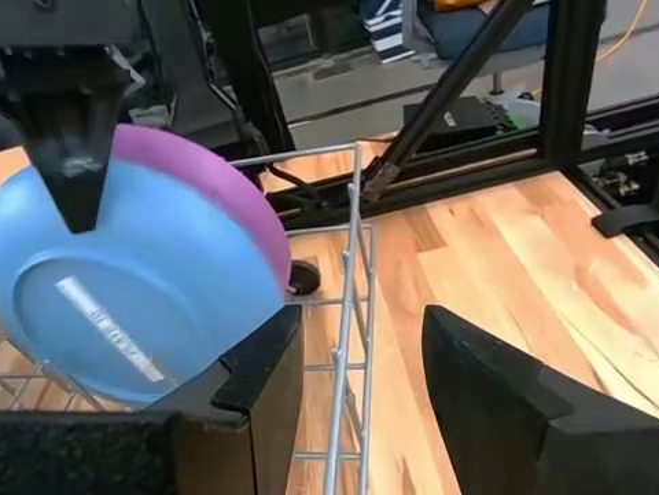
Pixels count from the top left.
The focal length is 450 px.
What's the depth of the spot at (310, 348) in this frame?
[1] 23.1 in
[2] 15.6 in
[3] 34.4 in
[4] 10.5 in
-> 2
What's the camera's distance to the spot at (105, 87)?
[1] 6.9 in
[2] 2.4 in
[3] 4.0 in
[4] 11.9 in
-> 1
Camera distance of the spot at (308, 355)?
[1] 30.8 in
[2] 15.4 in
-> 2
camera to the spot at (486, 432) distance pls
[1] 0.4 in
[2] 1.5 in
[3] 2.9 in
[4] 0.8 in
-> 3
what is distance of the spot at (588, 178) to the camera
[1] 27.7 in
[2] 40.5 in
[3] 19.0 in
[4] 13.0 in
-> 3
